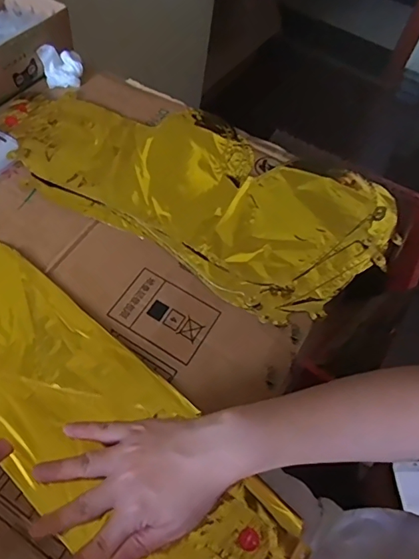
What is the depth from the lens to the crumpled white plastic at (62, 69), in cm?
62.8
